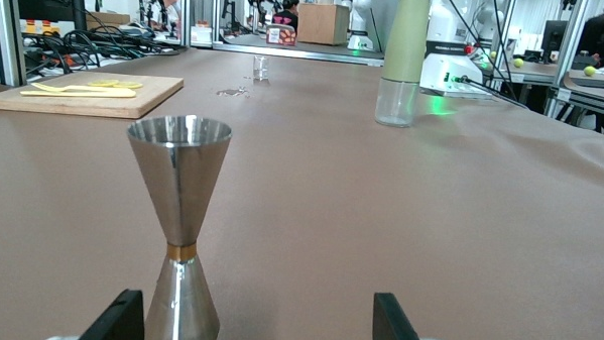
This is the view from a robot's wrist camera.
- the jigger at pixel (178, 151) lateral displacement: Left: 3.2 cm
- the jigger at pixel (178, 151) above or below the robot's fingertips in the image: Above
